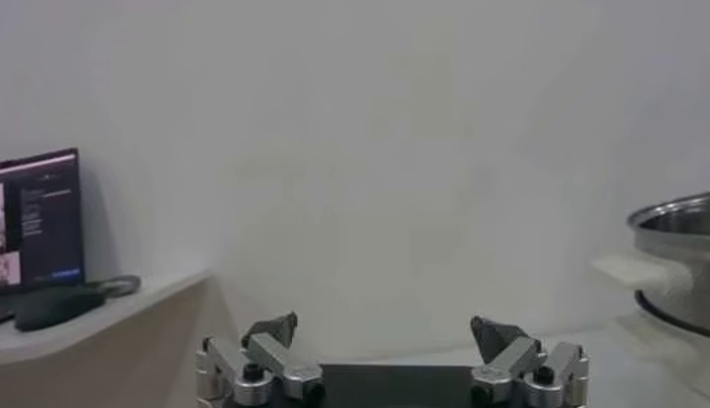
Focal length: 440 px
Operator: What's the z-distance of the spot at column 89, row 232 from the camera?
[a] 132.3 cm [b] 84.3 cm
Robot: [b] 84.3 cm
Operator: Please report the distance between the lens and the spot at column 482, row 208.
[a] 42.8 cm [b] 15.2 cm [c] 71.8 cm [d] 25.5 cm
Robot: [c] 71.8 cm
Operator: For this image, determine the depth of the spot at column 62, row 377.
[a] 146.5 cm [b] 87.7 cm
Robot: [b] 87.7 cm
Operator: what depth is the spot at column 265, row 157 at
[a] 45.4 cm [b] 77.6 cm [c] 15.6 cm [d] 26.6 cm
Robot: [b] 77.6 cm
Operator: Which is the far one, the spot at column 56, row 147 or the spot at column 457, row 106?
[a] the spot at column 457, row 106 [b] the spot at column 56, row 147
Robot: [b] the spot at column 56, row 147
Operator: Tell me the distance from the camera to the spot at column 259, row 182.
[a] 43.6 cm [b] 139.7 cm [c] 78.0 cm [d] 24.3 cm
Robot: [c] 78.0 cm
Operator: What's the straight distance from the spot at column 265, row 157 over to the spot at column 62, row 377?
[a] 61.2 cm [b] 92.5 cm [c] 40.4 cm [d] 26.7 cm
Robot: [a] 61.2 cm
